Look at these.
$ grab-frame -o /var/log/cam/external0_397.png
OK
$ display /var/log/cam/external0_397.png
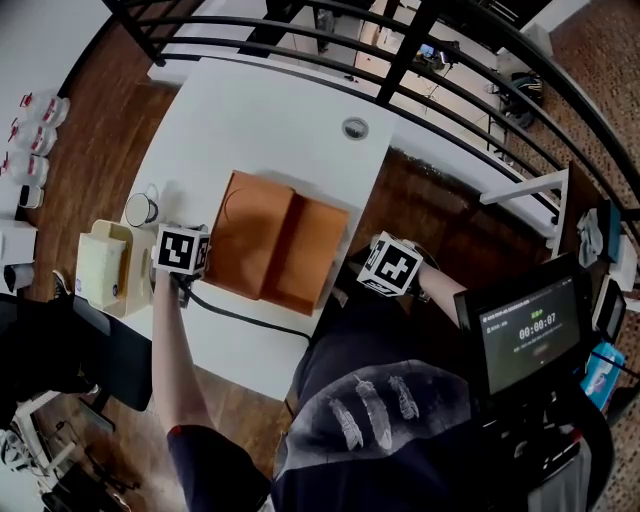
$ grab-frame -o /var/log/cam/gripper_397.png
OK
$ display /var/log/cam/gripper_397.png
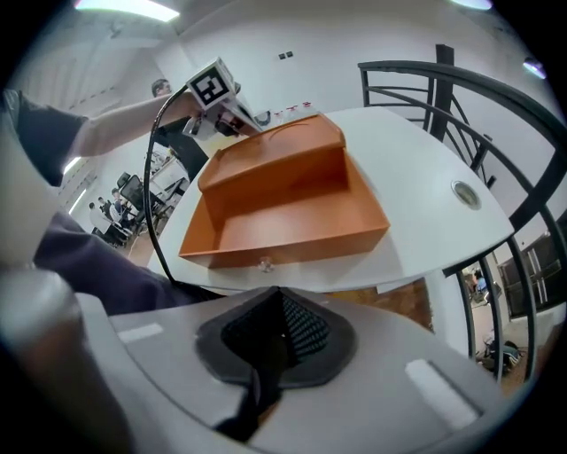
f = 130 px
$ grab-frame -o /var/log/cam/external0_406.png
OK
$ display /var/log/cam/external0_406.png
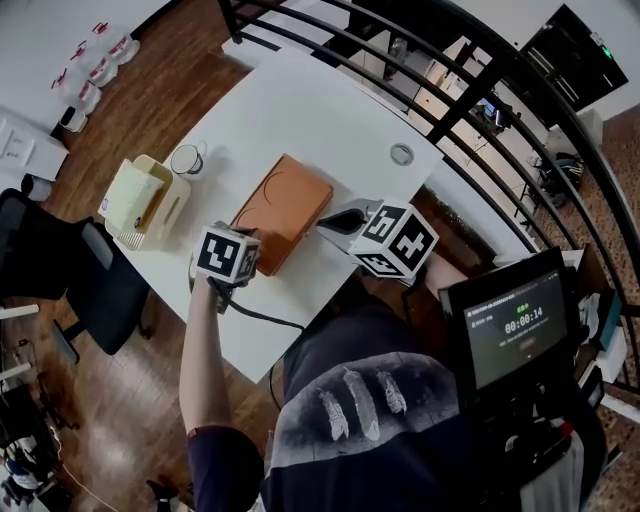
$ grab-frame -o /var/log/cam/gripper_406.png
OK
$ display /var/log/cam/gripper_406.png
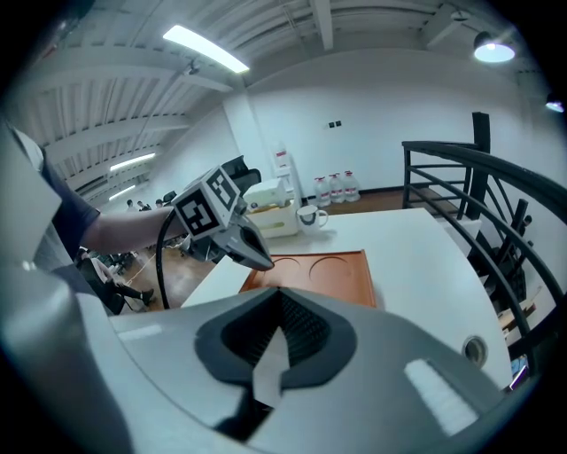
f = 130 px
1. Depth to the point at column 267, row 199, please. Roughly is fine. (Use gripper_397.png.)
That's 22 centimetres.
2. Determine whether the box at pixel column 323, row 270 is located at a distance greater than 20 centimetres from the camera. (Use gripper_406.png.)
Yes.
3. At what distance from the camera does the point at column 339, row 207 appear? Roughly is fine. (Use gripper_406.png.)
Looks like 221 centimetres.
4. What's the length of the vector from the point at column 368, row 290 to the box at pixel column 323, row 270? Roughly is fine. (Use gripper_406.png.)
The distance is about 9 centimetres.
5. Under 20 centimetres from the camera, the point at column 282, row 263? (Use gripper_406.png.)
No.
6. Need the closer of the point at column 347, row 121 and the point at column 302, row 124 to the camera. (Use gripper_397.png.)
Looks like the point at column 302, row 124.
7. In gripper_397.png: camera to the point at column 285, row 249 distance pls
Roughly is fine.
It's 13 centimetres away.
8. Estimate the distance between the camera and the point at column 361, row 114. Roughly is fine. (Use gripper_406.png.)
Depth: 161 centimetres.
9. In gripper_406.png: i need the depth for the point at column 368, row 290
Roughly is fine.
Depth: 18 centimetres.
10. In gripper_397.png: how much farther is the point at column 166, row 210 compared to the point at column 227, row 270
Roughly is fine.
The point at column 166, row 210 is 226 centimetres farther back.
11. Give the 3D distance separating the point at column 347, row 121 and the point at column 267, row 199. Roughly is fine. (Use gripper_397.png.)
Best guess: 36 centimetres.
